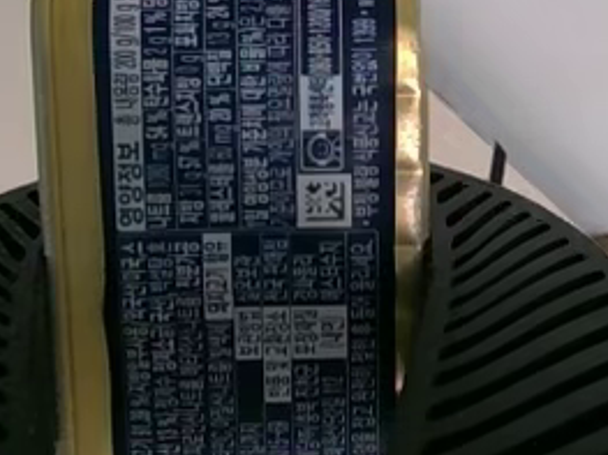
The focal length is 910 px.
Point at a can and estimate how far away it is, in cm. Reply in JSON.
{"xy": [230, 79], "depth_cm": 10.8}
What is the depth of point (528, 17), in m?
0.73
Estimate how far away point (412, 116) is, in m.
0.11
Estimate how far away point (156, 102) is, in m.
0.11
